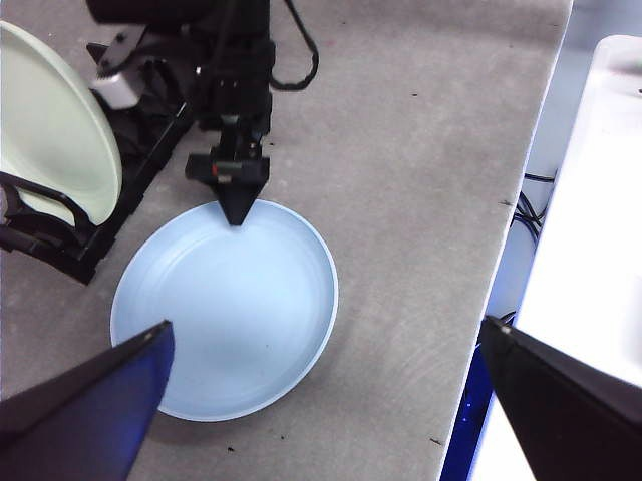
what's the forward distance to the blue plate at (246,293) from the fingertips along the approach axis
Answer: Along the gripper's pointing direction, the blue plate at (246,293) lies ahead of the fingertips by 10.2 inches.
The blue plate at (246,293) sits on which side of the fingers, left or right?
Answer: To line up with the blue plate at (246,293), the gripper must shift left.
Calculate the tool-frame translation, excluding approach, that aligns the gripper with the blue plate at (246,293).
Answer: The in-plane displacement from the gripper axis to the blue plate at (246,293) amounts to 3.0 inches to the left and 4.7 inches down.
